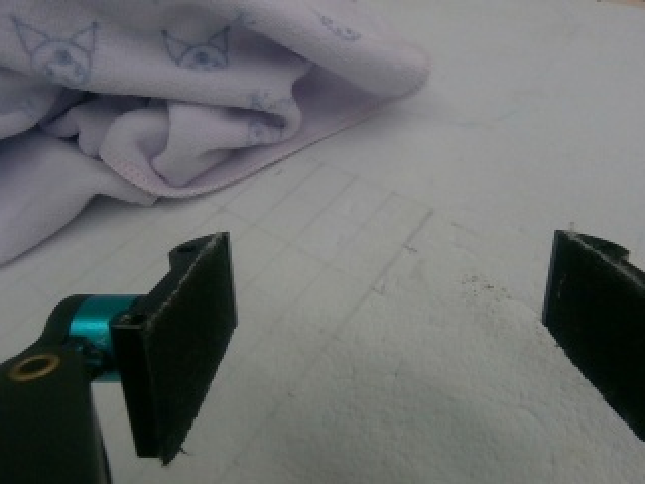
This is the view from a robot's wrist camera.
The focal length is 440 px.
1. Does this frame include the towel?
Yes
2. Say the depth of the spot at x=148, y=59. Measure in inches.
7.0 inches
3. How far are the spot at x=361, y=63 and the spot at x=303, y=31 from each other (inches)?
1.1 inches
